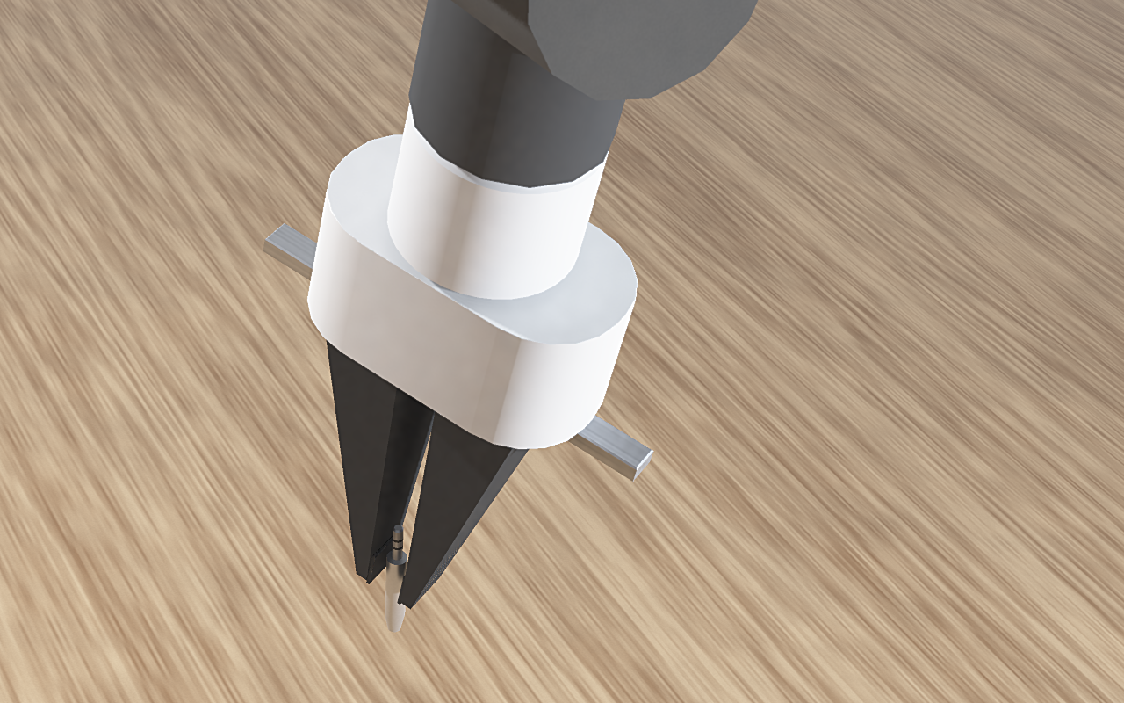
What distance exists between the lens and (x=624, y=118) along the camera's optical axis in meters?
1.77

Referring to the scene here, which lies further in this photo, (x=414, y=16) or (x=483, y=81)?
(x=414, y=16)

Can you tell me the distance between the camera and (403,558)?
762mm

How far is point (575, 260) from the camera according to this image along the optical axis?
0.65 meters

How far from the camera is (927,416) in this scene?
1423mm

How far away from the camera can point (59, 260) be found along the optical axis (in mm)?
1345

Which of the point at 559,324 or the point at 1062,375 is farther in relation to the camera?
the point at 1062,375

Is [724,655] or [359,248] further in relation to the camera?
[724,655]

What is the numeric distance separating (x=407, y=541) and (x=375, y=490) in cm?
43.6

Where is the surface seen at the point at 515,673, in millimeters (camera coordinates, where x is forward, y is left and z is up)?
(1077, 21, -147)

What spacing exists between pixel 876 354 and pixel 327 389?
15.22 inches

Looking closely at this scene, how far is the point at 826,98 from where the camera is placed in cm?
191.7

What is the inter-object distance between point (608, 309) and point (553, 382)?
0.082 feet

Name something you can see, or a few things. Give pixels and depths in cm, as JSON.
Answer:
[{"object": "plug", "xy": [395, 581], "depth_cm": 76.4}]

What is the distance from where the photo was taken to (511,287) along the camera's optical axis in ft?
2.08

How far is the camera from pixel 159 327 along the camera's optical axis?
1300 mm

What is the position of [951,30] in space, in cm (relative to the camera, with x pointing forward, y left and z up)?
(217.7, -36.0, 29.7)

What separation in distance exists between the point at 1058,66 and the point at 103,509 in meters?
1.27
